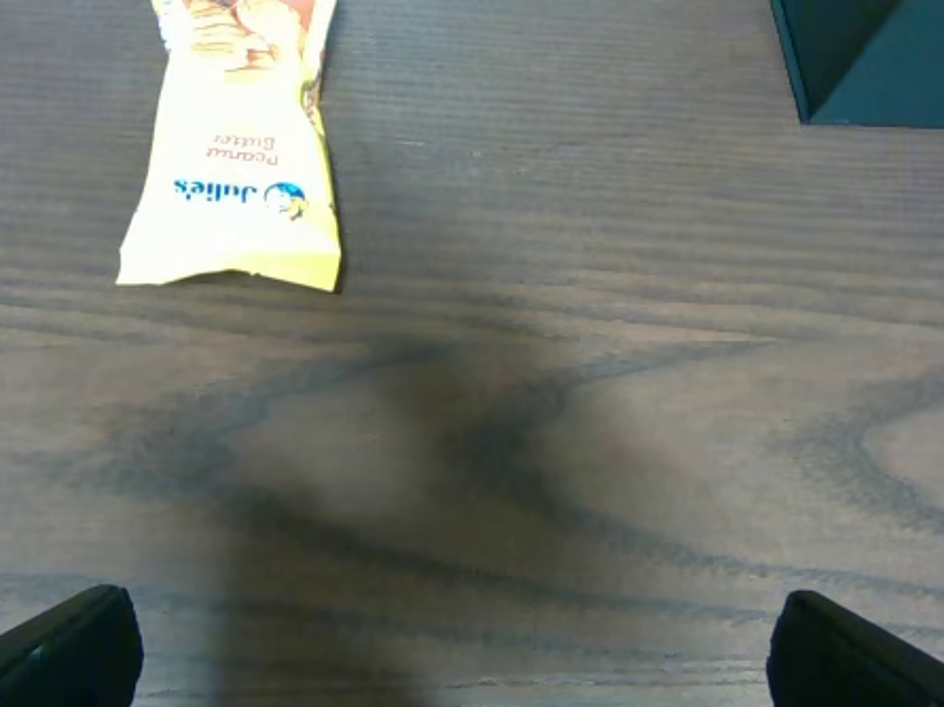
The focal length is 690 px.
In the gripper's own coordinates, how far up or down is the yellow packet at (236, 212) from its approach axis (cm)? up 2.7
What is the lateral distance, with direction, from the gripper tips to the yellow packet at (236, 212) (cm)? left 6.4
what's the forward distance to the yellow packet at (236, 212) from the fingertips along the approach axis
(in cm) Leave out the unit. 13.7
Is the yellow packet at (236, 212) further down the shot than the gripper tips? no
